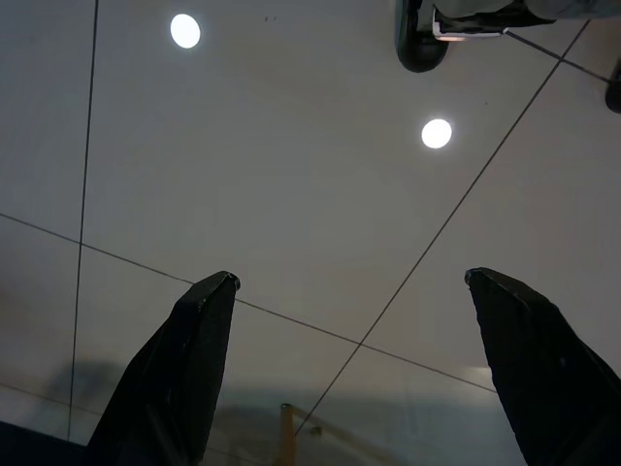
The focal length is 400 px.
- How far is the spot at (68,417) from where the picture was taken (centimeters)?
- 100 centimeters or so.
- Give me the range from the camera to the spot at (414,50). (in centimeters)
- 51 centimeters, roughly.
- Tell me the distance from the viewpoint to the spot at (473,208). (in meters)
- About 0.65 meters from the camera.
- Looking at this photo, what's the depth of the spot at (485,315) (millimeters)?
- Roughly 102 millimeters from the viewpoint.
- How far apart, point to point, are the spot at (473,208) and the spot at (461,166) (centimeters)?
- The distance is about 8 centimeters.
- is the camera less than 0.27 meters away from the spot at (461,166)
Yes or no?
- No.
